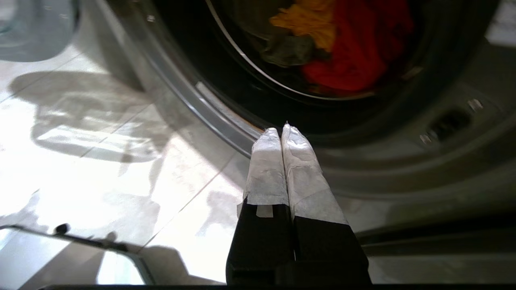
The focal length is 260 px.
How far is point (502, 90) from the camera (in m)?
0.184
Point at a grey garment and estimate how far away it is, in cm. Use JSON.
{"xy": [285, 49], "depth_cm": 58.2}
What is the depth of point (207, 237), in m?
0.698
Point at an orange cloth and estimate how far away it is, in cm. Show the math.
Location: (307, 17)
Opposite edges: (275, 25), (335, 25)
Size in pixels = 335 − 275 = 60 px
True size ≈ 13.7 cm
Distance = focal length × true size / size in pixels = 260 × 13.7 / 60 = 59.4 cm
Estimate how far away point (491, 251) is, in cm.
27.1
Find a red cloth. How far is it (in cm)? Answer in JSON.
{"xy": [373, 21], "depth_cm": 54.8}
